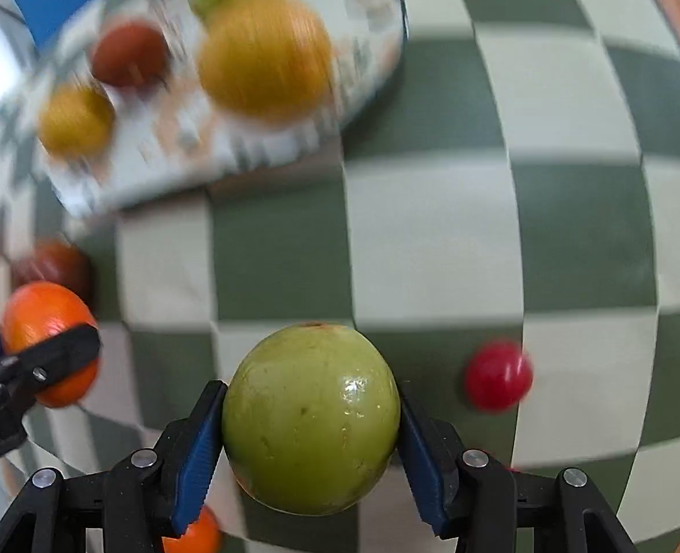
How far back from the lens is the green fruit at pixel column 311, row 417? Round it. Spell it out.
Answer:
Eight centimetres.
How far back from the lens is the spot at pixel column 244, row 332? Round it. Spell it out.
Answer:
Eighteen centimetres.
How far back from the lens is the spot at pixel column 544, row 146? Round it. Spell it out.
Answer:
Fourteen centimetres.
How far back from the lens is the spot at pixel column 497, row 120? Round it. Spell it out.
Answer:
Fifteen centimetres.
